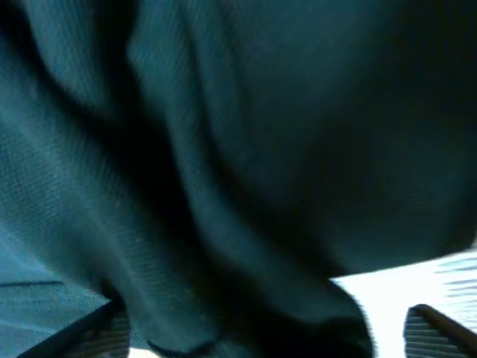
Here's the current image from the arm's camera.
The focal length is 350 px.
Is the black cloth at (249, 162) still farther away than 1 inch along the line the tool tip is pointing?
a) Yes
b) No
b
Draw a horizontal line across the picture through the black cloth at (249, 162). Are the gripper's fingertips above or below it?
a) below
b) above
a
